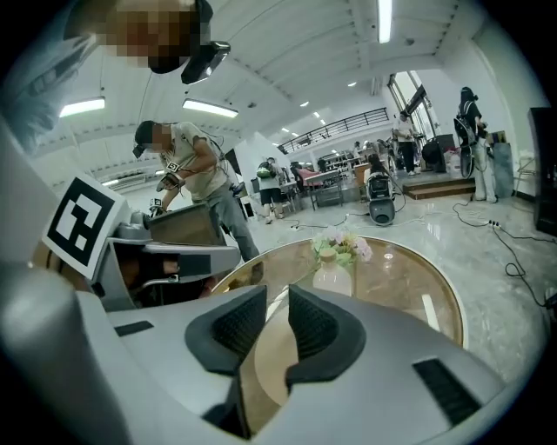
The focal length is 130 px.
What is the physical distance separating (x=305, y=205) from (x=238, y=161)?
2.701m

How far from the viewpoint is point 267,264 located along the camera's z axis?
489 mm

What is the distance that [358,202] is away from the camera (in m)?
2.443

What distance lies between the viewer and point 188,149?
0.789 meters

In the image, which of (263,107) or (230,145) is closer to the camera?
(263,107)

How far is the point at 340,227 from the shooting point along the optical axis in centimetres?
158.7

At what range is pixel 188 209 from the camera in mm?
662

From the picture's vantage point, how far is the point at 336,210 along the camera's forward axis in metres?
2.341

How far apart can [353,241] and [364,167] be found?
2.480 m

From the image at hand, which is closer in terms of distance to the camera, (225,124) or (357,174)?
(357,174)

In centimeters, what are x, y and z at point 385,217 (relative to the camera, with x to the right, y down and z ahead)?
(127.2, -1.1, 126.3)

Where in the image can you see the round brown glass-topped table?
(409, 291)

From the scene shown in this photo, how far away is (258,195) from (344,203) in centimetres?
225.3

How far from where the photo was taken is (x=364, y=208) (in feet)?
6.516

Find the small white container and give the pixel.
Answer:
(333, 276)

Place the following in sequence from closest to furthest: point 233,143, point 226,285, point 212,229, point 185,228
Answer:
point 226,285 → point 185,228 → point 212,229 → point 233,143

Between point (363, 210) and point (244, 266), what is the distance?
81.96 inches

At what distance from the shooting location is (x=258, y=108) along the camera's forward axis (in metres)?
2.623

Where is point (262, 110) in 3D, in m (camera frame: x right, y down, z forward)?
(-0.363, -2.747, 2.757)
